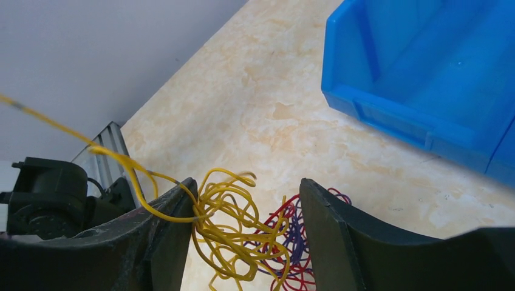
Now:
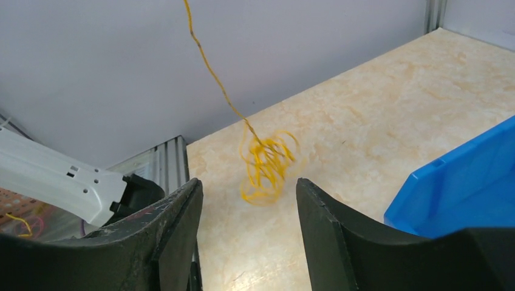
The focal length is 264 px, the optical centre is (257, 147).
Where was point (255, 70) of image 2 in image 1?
[161, 20]
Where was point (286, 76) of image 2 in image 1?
[199, 17]
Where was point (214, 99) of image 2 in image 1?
[130, 67]
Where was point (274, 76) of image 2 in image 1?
[186, 20]
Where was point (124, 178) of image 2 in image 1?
[14, 165]
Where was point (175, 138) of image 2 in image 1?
[108, 127]
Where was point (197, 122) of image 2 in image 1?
[123, 100]
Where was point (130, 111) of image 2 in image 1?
[38, 112]
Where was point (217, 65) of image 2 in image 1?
[115, 25]
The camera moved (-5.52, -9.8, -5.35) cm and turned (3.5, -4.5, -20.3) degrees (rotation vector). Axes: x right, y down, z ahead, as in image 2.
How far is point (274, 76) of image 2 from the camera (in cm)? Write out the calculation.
In image 1: (186, 20)
Lens distortion: small
Without the rotation = (186, 20) rotated by (-3.5, 4.5, 20.3) degrees = (253, 28)
Disparity in y = 28 - 76 = -48 px
Pixels from centre = 28 - 147 = -119 px
Depth = (focal length * move down - pixels from centre * move ahead) / disparity = (264 * (-9.8) - (-119) * (-5.35)) / (-48) = (-2587.2 - 636.65) / (-48) = -3223.85 / (-48) = 67.2 cm
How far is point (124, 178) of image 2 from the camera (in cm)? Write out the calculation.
In image 1: (14, 165)
Lens distortion: small
Without the rotation = (14, 165) rotated by (-3.5, 4.5, 20.3) degrees = (56, 103)
Disparity in y = 103 - 178 = -75 px
Pixels from centre = 103 - 147 = -44 px
Depth = (focal length * move down - pixels from centre * move ahead) / disparity = (264 * (-9.8) - (-44) * (-5.35)) / (-75) = (-2587.2 - 235.4) / (-75) = -2822.6 / (-75) = 37.6 cm
